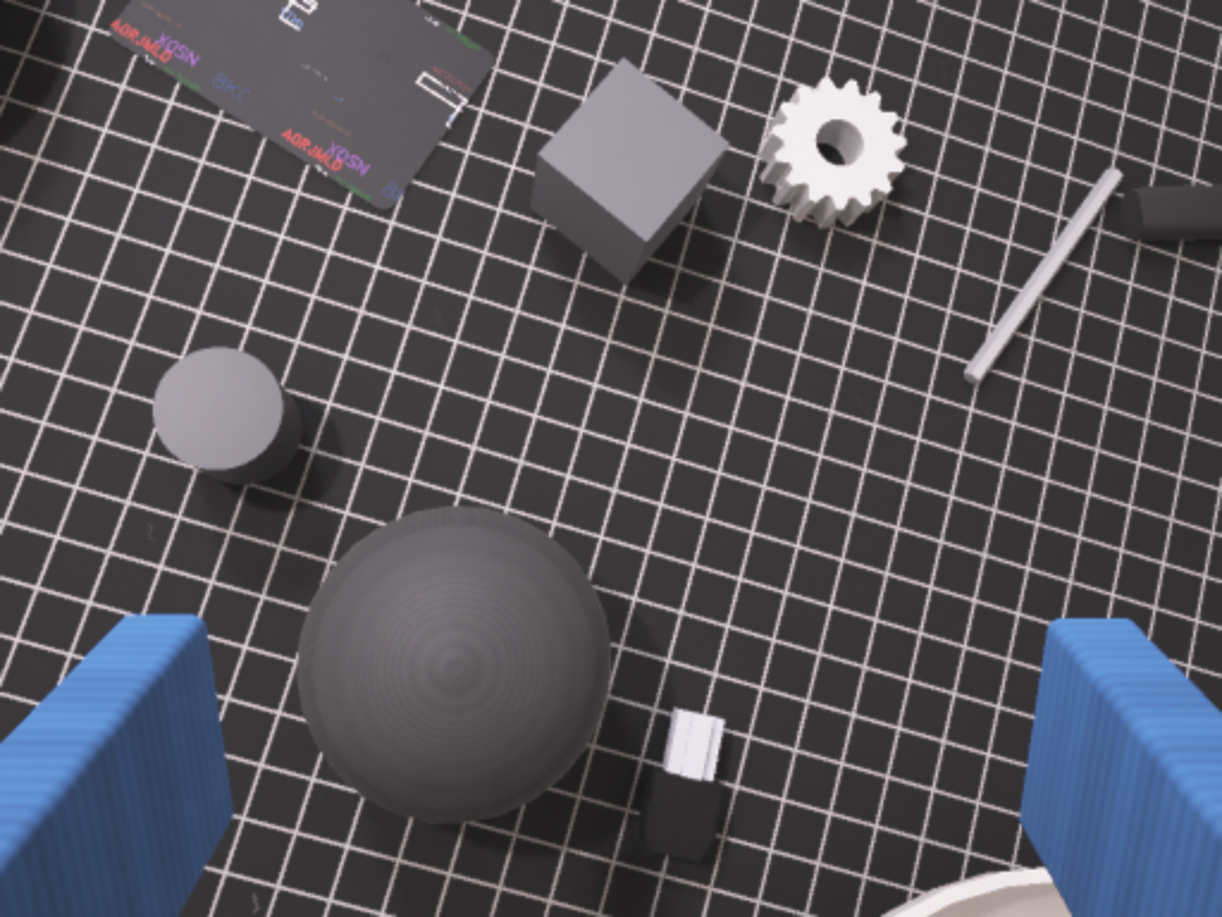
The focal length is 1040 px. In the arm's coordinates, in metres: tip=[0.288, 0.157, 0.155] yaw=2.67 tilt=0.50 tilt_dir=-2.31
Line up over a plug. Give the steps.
Plug: at (683, 791)
Where the gripper would land: (559, 676)
Offset right in the picture ≈ 0.033 m
Offset up in the picture ≈ -0.030 m
Picture right, in the arm's axes = (cos(yaw), sin(yaw)) = (cos(2.67), sin(2.67)) = (-0.891, 0.454)
Picture up, in the arm's axes = (-sin(yaw), cos(yaw)) = (-0.454, -0.891)
Move = offset right · picture right + offset up · picture up = 0.033 · (-0.891, 0.454) + (-0.030) · (-0.454, -0.891) = (-0.016, 0.042) m
Goal = tip + move = (0.288, 0.157) + (-0.016, 0.042) = (0.272, 0.199) m
Length of the move = √((-0.016)² + 0.042²) = 0.045 m
Lined up before moving (within 0.02 m)? 0.045 ≥ 0.02, so no
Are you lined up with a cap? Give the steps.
Cap: at (227, 416)
Where the gripper would land: (559, 676)
Offset right in the picture ≈ -0.073 m
Offset up in the picture ≈ 0.056 m
Picture right, in the arm's axes = (cos(yaw), sin(yaw)) = (cos(2.67), sin(2.67)) = (-0.891, 0.454)
Picture up, in the arm's axes = (-sin(yaw), cos(yaw)) = (-0.454, -0.891)
Move = offset right · picture right + offset up · picture up = -0.073 · (-0.891, 0.454) + 0.056 · (-0.454, -0.891) = (0.040, -0.083) m
Goal = tip + move = (0.288, 0.157) + (0.040, -0.083) = (0.328, 0.074) m
Length of the move = √(0.040² + (-0.083)²) = 0.092 m
Lined up (within 0.02 m)? 0.092 ≥ 0.02, so no
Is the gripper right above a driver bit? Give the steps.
Driver bit: at (1041, 278)
Where the gripper would land: (559, 676)
Offset right in the picture ≈ 0.137 m
Offset up in the picture ≈ 0.105 m
Picture right, in the arm's axes = (cos(yaw), sin(yaw)) = (cos(2.67), sin(2.67)) = (-0.891, 0.454)
Picture up, in the arm's axes = (-sin(yaw), cos(yaw)) = (-0.454, -0.891)
Move = offset right · picture right + offset up · picture up = 0.137 · (-0.891, 0.454) + 0.105 · (-0.454, -0.891) = (-0.170, -0.031) m
Goal = tip + move = (0.288, 0.157) + (-0.170, -0.031) = (0.118, 0.126) m
Length of the move = √((-0.170)² + (-0.031)²) = 0.173 m
Lined up (within 0.02 m)? 0.173 ≥ 0.02, so no
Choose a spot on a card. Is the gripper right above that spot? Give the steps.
Card: at (321, 77)
Where the gripper would land: (559, 676)
Offset right in the picture ≈ -0.060 m
Offset up in the picture ≈ 0.152 m
Picture right, in the arm's axes = (cos(yaw), sin(yaw)) = (cos(2.67), sin(2.67)) = (-0.891, 0.454)
Picture up, in the arm's axes = (-sin(yaw), cos(yaw)) = (-0.454, -0.891)
Move = offset right · picture right + offset up · picture up = -0.060 · (-0.891, 0.454) + 0.152 · (-0.454, -0.891) = (-0.016, -0.163) m
Goal = tip + move = (0.288, 0.157) + (-0.016, -0.163) = (0.272, -0.006) m
Length of the move = √((-0.016)² + (-0.163)²) = 0.164 m
Lined up (within 0.02 m)? 0.164 ≥ 0.02, so no
